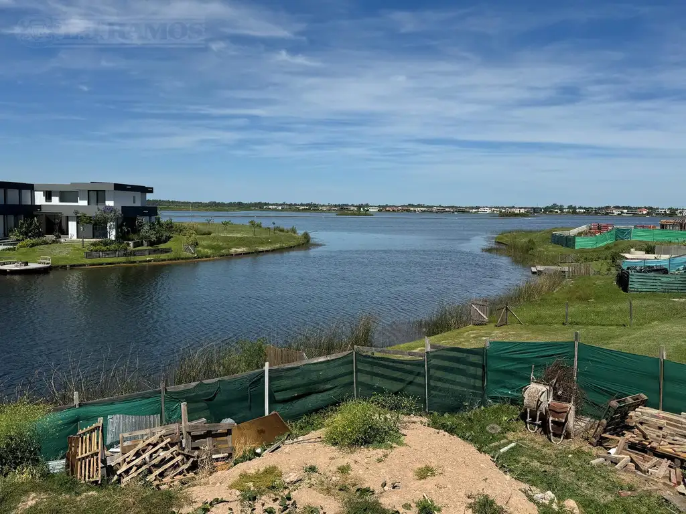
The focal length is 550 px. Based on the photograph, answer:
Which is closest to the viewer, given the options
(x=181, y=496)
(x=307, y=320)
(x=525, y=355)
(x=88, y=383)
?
(x=181, y=496)

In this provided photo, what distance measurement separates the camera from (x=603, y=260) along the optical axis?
174 ft

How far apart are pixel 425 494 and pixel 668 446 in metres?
5.08

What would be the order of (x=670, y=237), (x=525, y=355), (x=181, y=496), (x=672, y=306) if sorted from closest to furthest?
(x=181, y=496) < (x=525, y=355) < (x=672, y=306) < (x=670, y=237)

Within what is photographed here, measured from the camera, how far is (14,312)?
3388 centimetres

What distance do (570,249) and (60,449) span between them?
6534 centimetres

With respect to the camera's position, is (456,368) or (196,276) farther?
(196,276)

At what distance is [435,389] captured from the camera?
1419cm

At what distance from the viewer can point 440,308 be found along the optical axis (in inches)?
1329

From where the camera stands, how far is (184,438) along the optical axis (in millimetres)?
11664

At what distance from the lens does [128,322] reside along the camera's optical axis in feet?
106

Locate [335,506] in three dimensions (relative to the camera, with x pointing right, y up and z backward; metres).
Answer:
(-0.13, -4.13, -9.15)

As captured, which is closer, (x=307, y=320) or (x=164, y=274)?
(x=307, y=320)

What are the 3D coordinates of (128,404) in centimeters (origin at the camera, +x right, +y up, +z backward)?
(-467, -323, -1206)

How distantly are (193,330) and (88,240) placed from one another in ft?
132

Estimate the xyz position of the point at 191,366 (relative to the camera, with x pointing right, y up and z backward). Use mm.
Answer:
(-5596, -4039, -20375)

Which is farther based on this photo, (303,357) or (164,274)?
(164,274)

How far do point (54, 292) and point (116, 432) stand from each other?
3349 cm

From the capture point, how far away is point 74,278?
1896 inches

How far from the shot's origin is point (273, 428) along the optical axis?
1271 centimetres

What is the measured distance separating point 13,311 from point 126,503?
2993 centimetres

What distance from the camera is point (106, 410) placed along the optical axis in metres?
11.8

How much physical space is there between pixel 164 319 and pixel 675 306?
27803 millimetres
